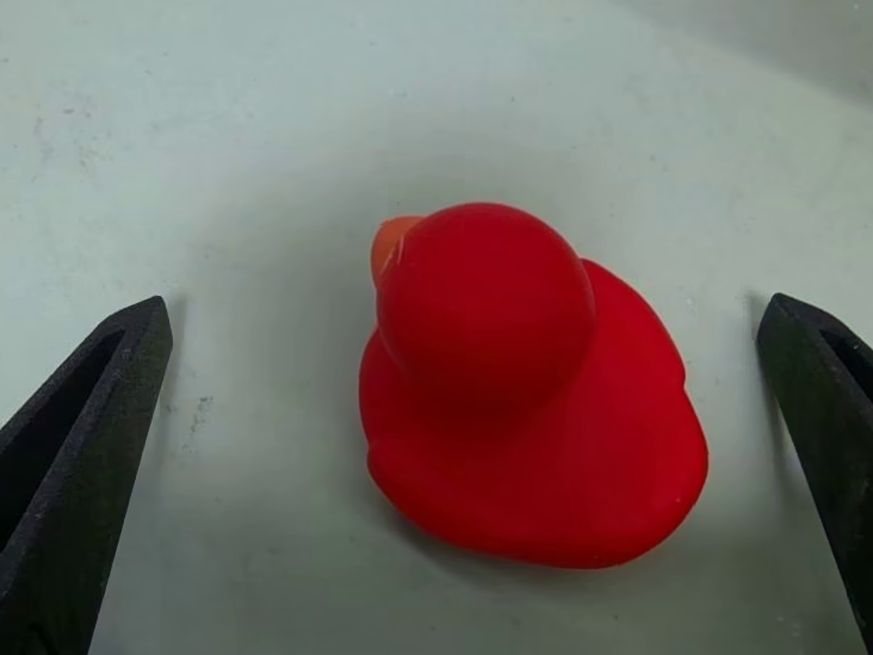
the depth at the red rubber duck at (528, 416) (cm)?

9.9 cm

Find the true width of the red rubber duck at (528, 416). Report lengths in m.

0.045 m

